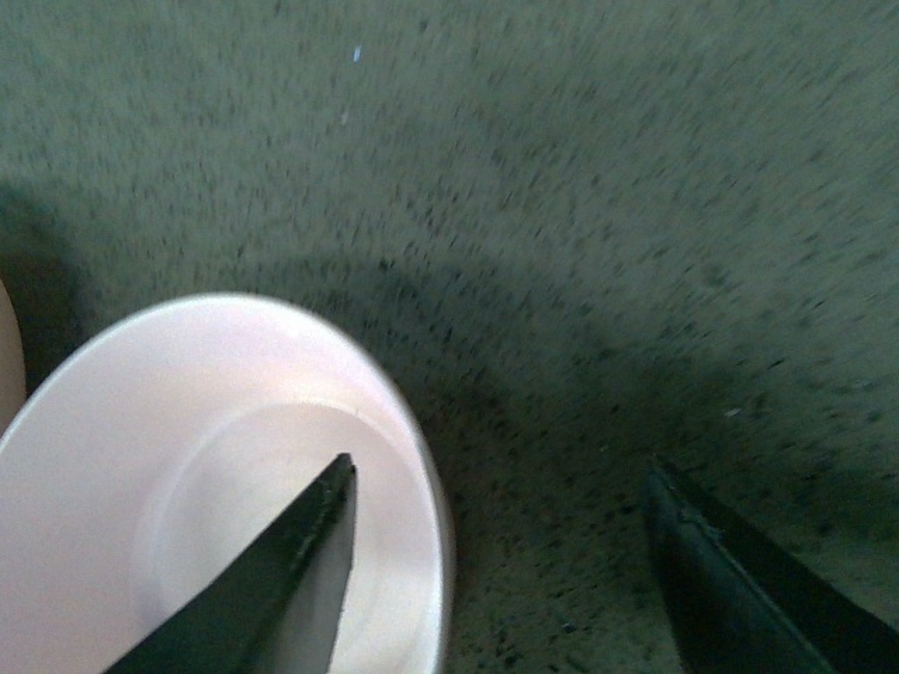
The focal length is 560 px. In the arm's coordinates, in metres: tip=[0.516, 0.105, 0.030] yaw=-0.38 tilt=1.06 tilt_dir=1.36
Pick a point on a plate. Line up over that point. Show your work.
Plate: at (176, 434)
Where the gripper would land: (529, 517)
Gap right in the picture ≈ -0.095 m
Gap up in the picture ≈ 0.024 m
Picture right, in the arm's axes = (cos(yaw), sin(yaw)) = (cos(-0.38), sin(-0.38)) = (0.929, -0.371)
Picture up, in the arm's axes = (-sin(yaw), cos(yaw)) = (0.371, 0.929)
Move = gap right × picture right + gap up × picture up = -0.095 × (0.929, -0.371) + 0.024 × (0.371, 0.929) = (-0.079, 0.058) m
Goal = tip + move = (0.516, 0.105) + (-0.079, 0.058) = (0.437, 0.163) m
Distance to move = √((-0.079)² + 0.058²) = 0.098 m
Lined up before moving (within 0.02 m)? 0.098 ≥ 0.02, so no
